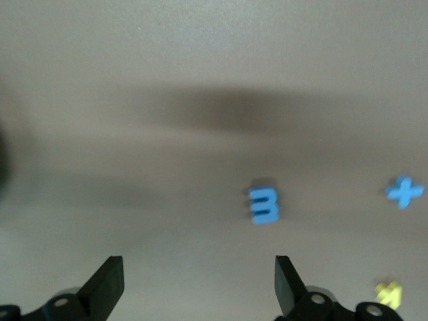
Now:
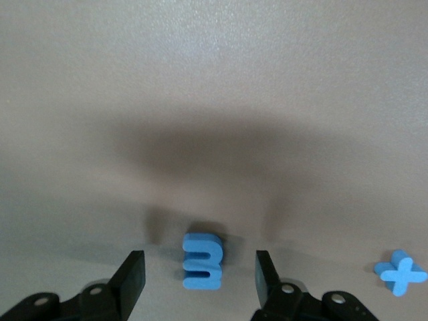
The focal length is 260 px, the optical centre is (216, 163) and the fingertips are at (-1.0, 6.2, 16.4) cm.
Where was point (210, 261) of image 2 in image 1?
[269, 202]
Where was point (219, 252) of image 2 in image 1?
[274, 195]
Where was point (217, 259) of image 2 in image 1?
[274, 199]
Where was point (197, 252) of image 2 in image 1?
[260, 198]
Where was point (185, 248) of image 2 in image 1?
[251, 196]
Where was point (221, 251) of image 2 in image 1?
[276, 194]
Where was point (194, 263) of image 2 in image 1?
[258, 205]
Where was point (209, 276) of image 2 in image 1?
[269, 213]
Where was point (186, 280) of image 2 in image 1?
[254, 218]
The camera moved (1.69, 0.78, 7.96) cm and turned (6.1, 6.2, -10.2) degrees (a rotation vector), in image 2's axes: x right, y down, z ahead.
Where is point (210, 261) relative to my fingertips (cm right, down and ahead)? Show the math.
Match in image 1: (269, 202)
Lens distortion: small
Without the rotation = (269, 202) rotated by (-6.1, -6.2, 10.2) degrees = (231, 236)
Shift in y = 236 - 261 = -25 px
Pixels from centre = 236 - 163 = 73 px
Depth = (focal length * move down - pixels from centre * move ahead) / shift = (260 * 0.78 - 73 * 7.96) / (-25) = (202.8 - 581.08) / (-25) = -378.28 / (-25) = 15.1 cm
Right of the camera = (x - centre x) * depth / focal length = (210 - 216) * 15.1 / 260 = -0.3 cm
Down from the camera = (y - centre y) * depth / focal length = (261 - 163) * 15.1 / 260 = 5.7 cm
Offset = (right, down, depth) - fingertips = (-0.3, 5.7, 15.1) - (-1.0, 6.2, 16.4) = (0.7, -0.5, -1.3) cm
Between the fingers? yes
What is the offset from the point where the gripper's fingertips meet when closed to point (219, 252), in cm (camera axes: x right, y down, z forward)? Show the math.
Match in image 1: (274, 195)
Lens distortion: small
Without the rotation = (274, 195) rotated by (-6.1, -6.2, 10.2) degrees = (237, 230)
Shift in y = 230 - 252 = -22 px
Pixels from centre = 230 - 163 = 67 px
Depth = (focal length * move down - pixels from centre * move ahead) / shift = (260 * 0.78 - 67 * 7.96) / (-22) = (202.8 - 533.32) / (-22) = -330.52 / (-22) = 15.0 cm
Right of the camera = (x - centre x) * depth / focal length = (219 - 216) * 15.0 / 260 = 0.2 cm
Down from the camera = (y - centre y) * depth / focal length = (252 - 163) * 15.0 / 260 = 5.1 cm
Offset = (right, down, depth) - fingertips = (0.2, 5.1, 15.0) - (-1.0, 6.2, 16.4) = (1.2, -1.1, -1.4) cm
Between the fingers? maybe
